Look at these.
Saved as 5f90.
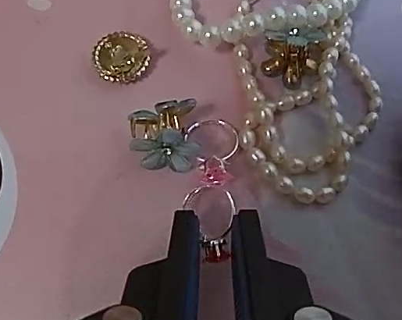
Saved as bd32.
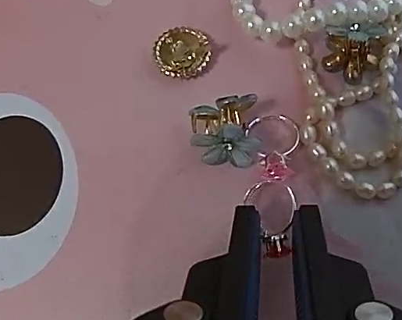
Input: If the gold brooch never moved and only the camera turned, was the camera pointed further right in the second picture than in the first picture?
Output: No
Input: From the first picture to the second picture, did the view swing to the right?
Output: No
